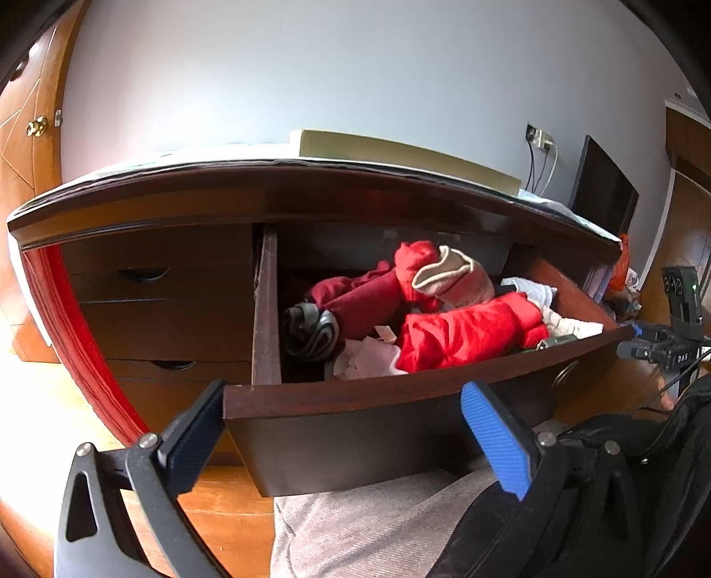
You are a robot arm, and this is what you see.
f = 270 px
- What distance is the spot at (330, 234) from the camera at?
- 32.8 cm
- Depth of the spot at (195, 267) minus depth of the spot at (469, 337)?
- 8.8 cm
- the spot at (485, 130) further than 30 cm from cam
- yep
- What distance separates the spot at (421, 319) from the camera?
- 20.6 cm
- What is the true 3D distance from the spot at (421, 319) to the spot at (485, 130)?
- 89.8 cm
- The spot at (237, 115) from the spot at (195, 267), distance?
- 59.1 cm
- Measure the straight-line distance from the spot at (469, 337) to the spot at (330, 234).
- 21.0 cm
